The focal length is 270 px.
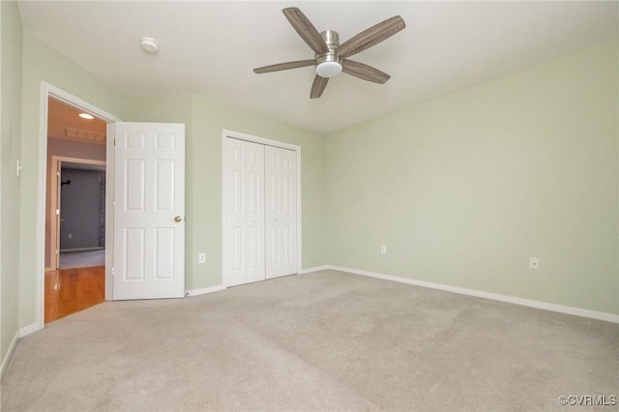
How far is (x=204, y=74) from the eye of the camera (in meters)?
2.99

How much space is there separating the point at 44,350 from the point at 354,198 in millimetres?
3946

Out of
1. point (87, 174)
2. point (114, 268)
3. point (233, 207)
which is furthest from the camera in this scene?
point (87, 174)

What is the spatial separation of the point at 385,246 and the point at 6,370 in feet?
12.9

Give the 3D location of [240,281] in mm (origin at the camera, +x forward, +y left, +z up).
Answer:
(3844, 970, -1065)

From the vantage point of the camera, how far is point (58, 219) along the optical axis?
16.6 feet

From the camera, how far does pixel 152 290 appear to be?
10.4 feet

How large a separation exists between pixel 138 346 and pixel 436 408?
199 cm

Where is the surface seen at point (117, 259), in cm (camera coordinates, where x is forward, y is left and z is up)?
(312, 219, -61)

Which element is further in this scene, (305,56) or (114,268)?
(114,268)

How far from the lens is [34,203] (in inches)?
91.5

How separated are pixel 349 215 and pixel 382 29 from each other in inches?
124

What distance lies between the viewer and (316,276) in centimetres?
438

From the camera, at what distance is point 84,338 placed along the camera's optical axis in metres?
2.15

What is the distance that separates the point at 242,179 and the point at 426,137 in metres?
2.62

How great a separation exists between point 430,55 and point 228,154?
2.67 meters

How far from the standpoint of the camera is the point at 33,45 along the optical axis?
7.61ft

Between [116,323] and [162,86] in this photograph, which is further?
[162,86]

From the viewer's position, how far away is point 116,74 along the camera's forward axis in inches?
117

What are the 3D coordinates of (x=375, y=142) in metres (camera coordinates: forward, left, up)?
(4.32, -1.04, 1.00)

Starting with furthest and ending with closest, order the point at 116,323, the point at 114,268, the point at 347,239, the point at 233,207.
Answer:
the point at 347,239 → the point at 233,207 → the point at 114,268 → the point at 116,323

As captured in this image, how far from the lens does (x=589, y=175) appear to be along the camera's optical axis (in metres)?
2.53

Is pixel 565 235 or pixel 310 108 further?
pixel 310 108
